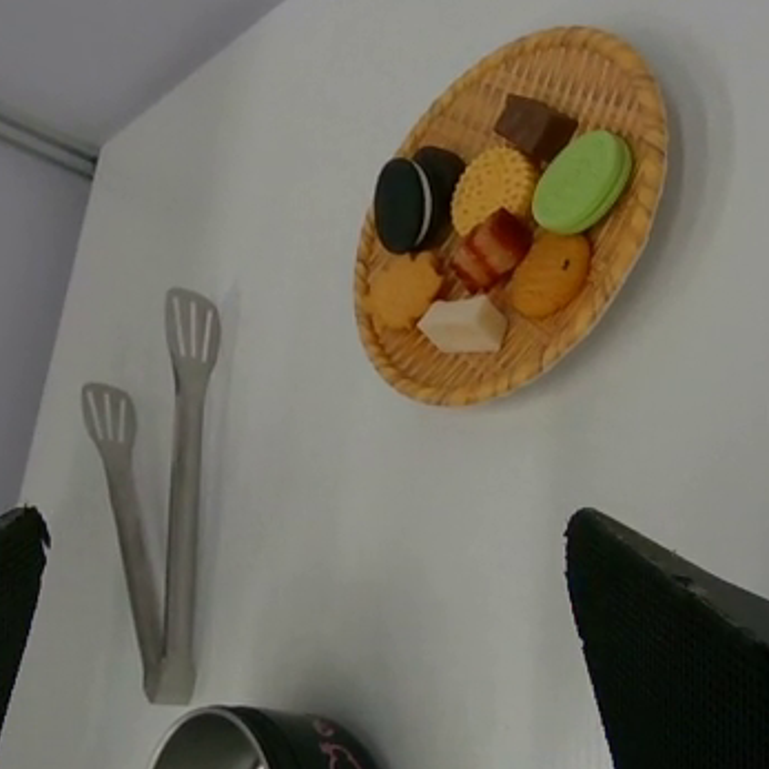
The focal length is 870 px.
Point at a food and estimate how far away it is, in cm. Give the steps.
Location: (550, 275)
Opposite edges: (526, 315), (576, 236)
Size in the image = √((576 - 526)² + (315 - 236)²) = 93 px
Real size ≈ 3.7 cm
Distance from the camera = focal length · real size / size in the image = 870 · 3.7 / 93 = 34.6 cm
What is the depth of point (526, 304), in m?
0.364
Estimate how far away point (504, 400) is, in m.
0.384
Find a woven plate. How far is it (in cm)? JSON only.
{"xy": [579, 69], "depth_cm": 38.1}
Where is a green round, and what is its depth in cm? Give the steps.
Location: (583, 180)
Opposite edges: (546, 229), (619, 137)
Size in the image = √((619 - 546)² + (229 - 137)²) = 117 px
Real size ≈ 4.5 cm
Distance from the camera = focal length · real size / size in the image = 870 · 4.5 / 117 = 33.5 cm
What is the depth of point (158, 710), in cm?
54.0
